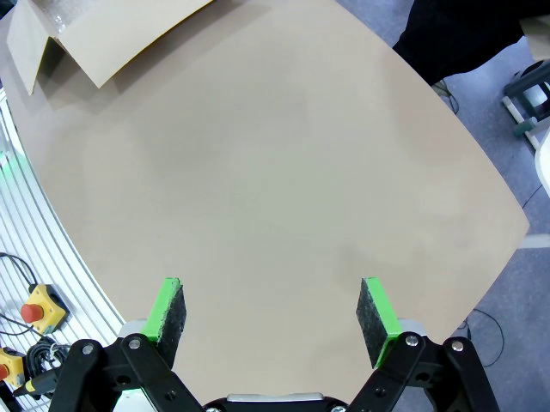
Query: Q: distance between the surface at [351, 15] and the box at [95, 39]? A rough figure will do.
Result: approx. 0.43 m
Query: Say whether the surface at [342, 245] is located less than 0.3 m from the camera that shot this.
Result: no
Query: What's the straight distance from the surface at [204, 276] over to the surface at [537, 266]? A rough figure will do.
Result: approx. 1.74 m
